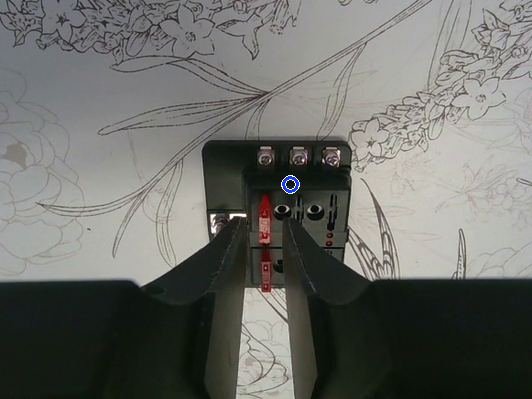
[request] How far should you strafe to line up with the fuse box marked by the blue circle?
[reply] right: 0.7 inches
